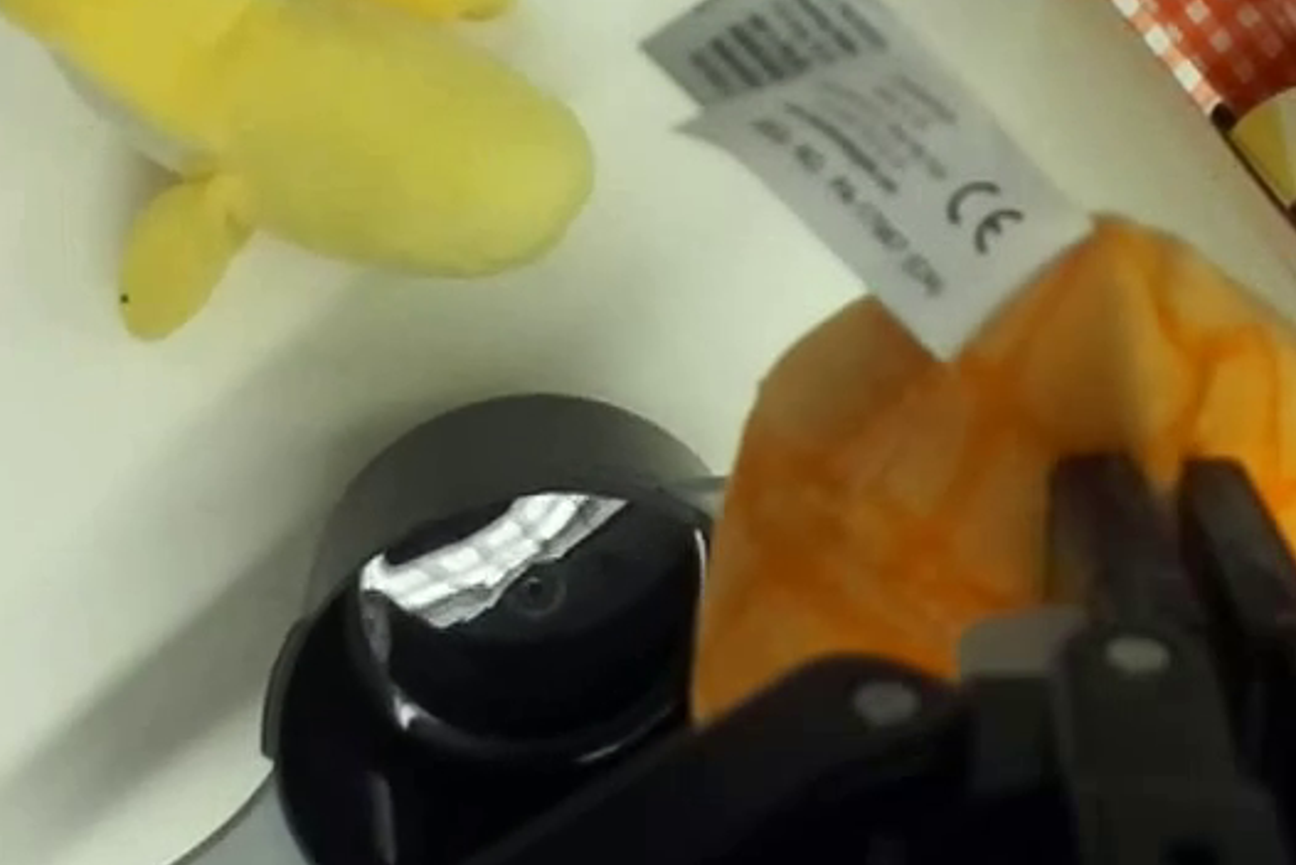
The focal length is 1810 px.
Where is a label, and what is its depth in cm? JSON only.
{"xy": [841, 112], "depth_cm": 17.7}
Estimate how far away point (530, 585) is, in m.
0.460
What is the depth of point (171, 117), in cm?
37.0
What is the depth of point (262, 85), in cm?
36.8
